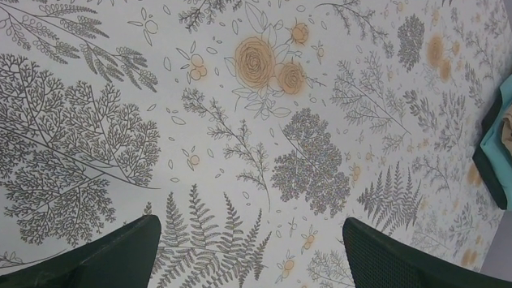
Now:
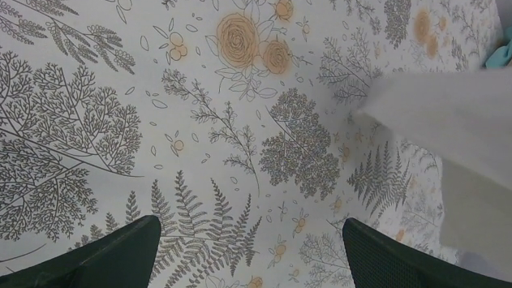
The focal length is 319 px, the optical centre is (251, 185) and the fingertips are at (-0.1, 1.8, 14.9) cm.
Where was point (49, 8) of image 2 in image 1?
[83, 32]
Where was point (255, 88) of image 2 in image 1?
[270, 107]
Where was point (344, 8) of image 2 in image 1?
[358, 33]
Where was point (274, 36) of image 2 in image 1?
[290, 59]
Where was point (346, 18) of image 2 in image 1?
[359, 42]
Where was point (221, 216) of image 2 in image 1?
[232, 229]
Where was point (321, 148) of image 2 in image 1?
[332, 166]
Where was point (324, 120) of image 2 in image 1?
[336, 139]
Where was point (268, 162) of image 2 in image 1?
[280, 179]
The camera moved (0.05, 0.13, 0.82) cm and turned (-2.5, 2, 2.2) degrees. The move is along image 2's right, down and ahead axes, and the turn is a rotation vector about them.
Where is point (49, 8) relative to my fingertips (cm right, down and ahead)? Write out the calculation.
Match in image 1: (83, 32)
Lens distortion: small
Without the rotation = (83, 32) rotated by (2.5, -2, -2.2) degrees = (58, 18)
Disparity in y = 18 - 8 = 10 px
Pixels from centre = 18 - 185 = -167 px
Depth = (focal length * move down - pixels from centre * move ahead) / disparity = (319 * 0.13 - (-167) * 0.82) / 10 = (41.47 - (-136.94)) / 10 = 178.41 / 10 = 17.8 cm
Right of the camera ~ -11.5 cm
Down from the camera ~ -10.0 cm
Offset = (right, down, depth) - fingertips = (-11.5, -10.0, 17.8) - (-0.1, 1.8, 14.9) = (-11.4, -11.8, 2.9) cm
If I closed now, would that point be between the fingertips? no
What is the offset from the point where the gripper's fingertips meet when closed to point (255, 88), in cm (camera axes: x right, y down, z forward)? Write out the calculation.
Match in image 1: (270, 107)
Lens distortion: small
Without the rotation = (270, 107) rotated by (2.5, -2, -2.2) degrees = (256, 92)
Disparity in y = 92 - 88 = 4 px, too small to triangulate
Estimated depth ~ 26.2 cm
Right of the camera = (x - centre x) * depth / focal length = (255 - 251) * 26.2 / 319 = 0.3 cm
Down from the camera = (y - centre y) * depth / focal length = (88 - 185) * 26.2 / 319 = -8.0 cm
Offset = (right, down, depth) - fingertips = (0.3, -8.0, 26.2) - (-0.1, 1.8, 14.9) = (0.4, -9.8, 11.3) cm
If I closed now, would that point be between the fingertips? no
